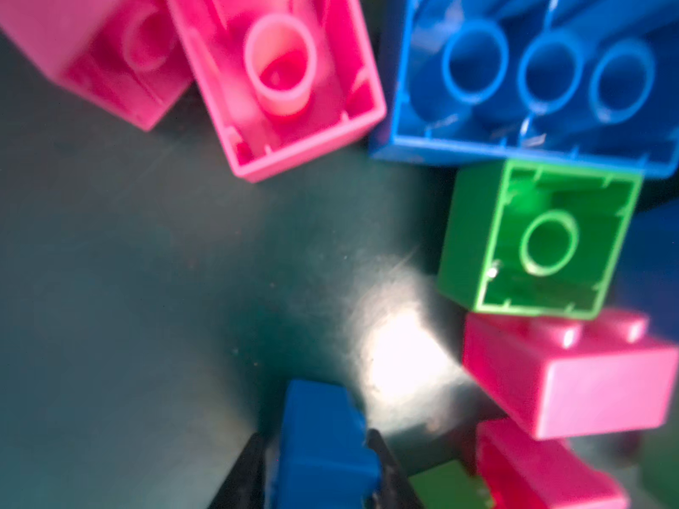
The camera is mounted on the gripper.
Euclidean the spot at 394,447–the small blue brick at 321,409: 4.3 cm
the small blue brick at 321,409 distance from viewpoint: 7.8 cm
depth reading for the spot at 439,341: 9.7 cm
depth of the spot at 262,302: 8.5 cm
